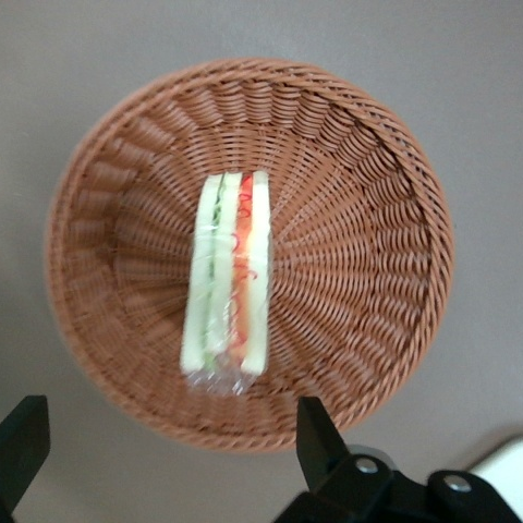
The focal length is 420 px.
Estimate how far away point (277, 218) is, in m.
0.332
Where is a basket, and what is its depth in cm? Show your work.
Pixel: (363, 228)
Endpoints: (47, 254), (452, 254)
Span in pixels = 452 − 47 = 405 px
Real span ≈ 29.2 cm
Distance = focal length × real span / span in pixels = 420 × 29.2 / 405 = 30.3 cm
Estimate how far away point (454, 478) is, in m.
0.095
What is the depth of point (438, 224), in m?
0.293
